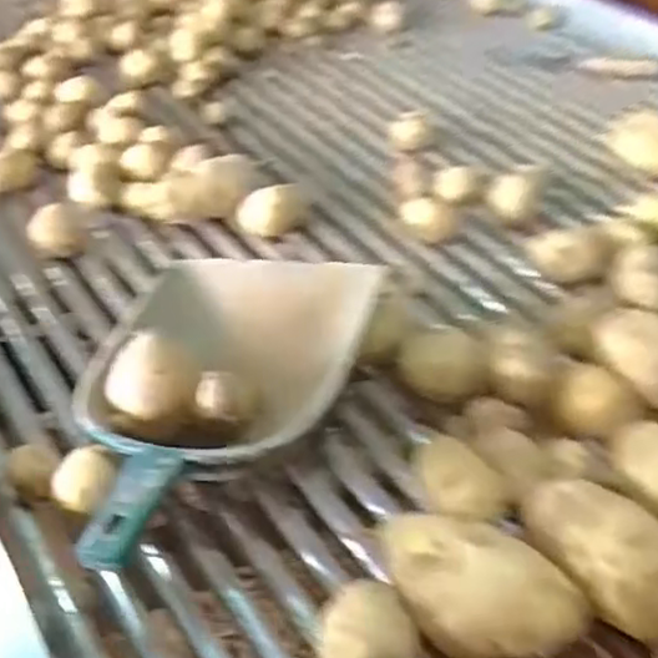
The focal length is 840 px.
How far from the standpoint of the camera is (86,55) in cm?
111.6

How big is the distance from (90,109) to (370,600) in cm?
68.9

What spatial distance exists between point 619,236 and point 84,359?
0.484m

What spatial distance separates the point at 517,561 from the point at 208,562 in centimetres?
19.3

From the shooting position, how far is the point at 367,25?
1199mm

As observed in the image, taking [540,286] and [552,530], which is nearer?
[552,530]

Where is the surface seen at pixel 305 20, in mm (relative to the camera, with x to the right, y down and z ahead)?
(-35, -416, 1168)

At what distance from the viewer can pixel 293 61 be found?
1.144m

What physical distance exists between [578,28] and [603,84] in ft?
0.460

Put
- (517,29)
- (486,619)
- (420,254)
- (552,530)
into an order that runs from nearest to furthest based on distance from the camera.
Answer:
1. (486,619)
2. (552,530)
3. (420,254)
4. (517,29)

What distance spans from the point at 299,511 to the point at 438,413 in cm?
14.3

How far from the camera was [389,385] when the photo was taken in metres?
0.681

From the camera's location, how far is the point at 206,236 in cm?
83.7

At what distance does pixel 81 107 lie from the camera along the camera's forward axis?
37.40 inches

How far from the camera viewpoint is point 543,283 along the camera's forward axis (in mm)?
784

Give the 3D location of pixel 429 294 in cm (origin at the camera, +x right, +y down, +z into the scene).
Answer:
(8.8, -3.0, 78.5)

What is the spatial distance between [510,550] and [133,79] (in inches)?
31.58

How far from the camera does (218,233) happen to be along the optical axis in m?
0.833

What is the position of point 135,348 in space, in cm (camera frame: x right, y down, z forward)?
(-13.4, 1.3, 57.0)

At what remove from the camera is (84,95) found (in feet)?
3.163

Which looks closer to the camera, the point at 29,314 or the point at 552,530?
the point at 552,530

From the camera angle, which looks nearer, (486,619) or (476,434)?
(486,619)

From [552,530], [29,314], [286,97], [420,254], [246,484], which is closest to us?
[552,530]
